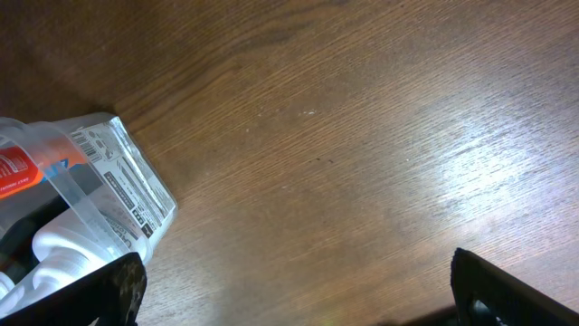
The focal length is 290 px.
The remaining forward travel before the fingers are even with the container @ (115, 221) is 84 mm.
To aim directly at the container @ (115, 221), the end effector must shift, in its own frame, down.
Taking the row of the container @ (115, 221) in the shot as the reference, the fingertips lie below it.
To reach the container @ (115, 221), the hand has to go left.
